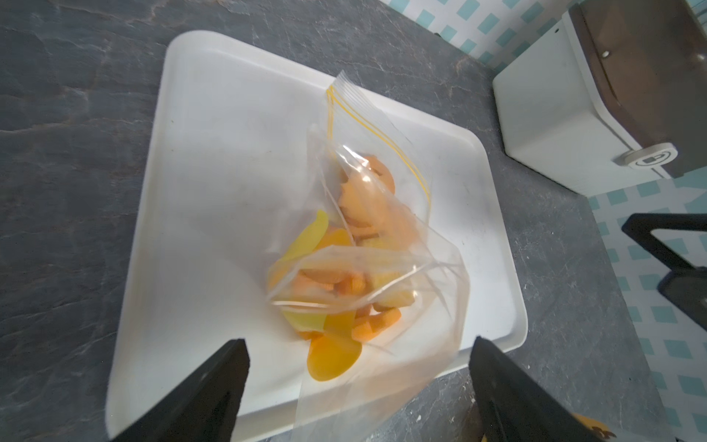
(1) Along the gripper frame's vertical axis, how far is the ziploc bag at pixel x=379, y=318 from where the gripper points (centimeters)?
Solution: down 4.4 centimeters
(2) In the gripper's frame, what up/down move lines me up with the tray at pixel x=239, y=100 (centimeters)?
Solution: up 7.5 centimeters
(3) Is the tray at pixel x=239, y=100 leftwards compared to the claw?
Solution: yes
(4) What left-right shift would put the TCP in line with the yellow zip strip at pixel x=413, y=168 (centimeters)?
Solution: right 6.8 centimeters
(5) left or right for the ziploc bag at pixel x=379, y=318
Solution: right
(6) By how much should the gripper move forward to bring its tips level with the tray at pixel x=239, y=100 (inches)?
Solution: 6.3 inches
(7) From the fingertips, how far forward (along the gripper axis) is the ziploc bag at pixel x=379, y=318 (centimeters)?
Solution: 5.5 centimeters
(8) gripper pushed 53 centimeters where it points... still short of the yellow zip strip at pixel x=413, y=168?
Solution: no
